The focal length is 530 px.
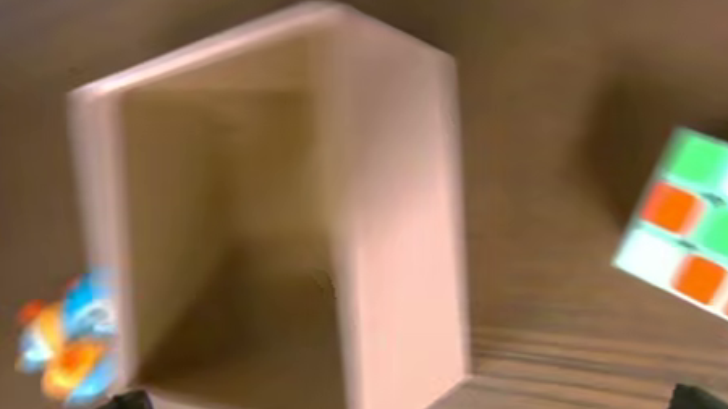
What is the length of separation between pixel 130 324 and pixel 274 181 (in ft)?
0.430

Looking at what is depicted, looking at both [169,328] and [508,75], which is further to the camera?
[169,328]

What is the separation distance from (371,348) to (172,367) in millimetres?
184

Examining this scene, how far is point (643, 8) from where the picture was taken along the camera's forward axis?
0.241 m

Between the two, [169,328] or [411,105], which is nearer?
[411,105]

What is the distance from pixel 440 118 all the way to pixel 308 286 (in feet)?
0.497

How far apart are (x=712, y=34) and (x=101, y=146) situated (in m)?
0.336

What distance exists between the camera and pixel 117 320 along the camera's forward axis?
1.077 ft

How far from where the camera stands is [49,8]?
56.3cm

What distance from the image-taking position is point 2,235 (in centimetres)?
65.0

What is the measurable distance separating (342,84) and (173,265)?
0.659 feet

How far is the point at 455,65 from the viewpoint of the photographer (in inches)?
11.74

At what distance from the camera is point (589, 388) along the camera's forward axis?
258mm

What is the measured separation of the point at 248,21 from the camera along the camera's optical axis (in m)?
0.396

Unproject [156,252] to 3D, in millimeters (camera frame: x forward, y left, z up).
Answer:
(348, 134, -32)

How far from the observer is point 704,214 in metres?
0.181

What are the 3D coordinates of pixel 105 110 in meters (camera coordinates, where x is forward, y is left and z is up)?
(0.330, 0.155, 0.056)

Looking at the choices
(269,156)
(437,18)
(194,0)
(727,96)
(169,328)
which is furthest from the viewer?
(194,0)

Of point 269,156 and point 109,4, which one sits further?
point 109,4

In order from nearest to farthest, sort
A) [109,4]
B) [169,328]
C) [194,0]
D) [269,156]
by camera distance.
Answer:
[169,328]
[269,156]
[194,0]
[109,4]

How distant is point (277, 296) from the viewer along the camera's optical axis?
38.3 centimetres

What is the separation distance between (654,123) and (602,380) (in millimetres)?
129

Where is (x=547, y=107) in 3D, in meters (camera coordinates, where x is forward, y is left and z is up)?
(0.268, -0.095, 0.050)
